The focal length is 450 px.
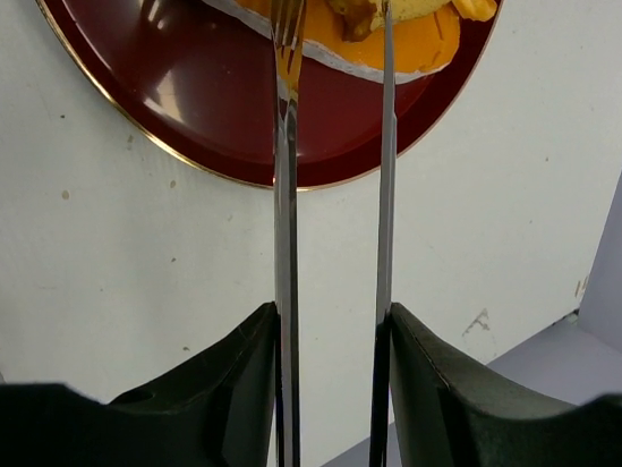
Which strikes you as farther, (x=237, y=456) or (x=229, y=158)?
(x=229, y=158)

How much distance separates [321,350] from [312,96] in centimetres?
22.2

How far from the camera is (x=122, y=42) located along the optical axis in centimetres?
22.3

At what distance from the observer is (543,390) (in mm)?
606

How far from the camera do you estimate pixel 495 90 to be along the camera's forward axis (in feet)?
1.255

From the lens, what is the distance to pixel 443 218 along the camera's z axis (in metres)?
0.414

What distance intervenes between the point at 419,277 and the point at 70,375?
0.980 feet

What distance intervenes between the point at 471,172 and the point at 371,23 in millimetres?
236

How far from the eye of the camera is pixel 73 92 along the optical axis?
22.6 cm

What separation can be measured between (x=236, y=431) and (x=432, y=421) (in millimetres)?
36

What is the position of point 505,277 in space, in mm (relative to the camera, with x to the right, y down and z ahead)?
(233, 52, 520)

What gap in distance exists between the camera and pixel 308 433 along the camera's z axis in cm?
43.7

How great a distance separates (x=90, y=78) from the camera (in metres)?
0.212

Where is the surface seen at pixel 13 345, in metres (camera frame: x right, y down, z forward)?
(-0.169, 0.064, 0.261)

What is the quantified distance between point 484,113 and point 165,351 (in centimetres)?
32.5

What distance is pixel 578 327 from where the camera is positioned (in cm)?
71.4

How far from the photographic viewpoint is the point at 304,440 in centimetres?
43.9

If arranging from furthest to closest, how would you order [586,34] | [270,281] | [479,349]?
[479,349], [586,34], [270,281]

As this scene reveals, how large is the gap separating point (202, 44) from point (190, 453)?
0.228m

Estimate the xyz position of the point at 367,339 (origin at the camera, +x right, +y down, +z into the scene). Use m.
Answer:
(0.055, 0.102, 0.427)

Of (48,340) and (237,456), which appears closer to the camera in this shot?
(237,456)

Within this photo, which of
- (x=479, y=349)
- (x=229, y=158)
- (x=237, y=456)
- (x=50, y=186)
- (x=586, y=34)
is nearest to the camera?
(x=237, y=456)

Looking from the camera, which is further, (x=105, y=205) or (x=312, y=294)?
(x=312, y=294)
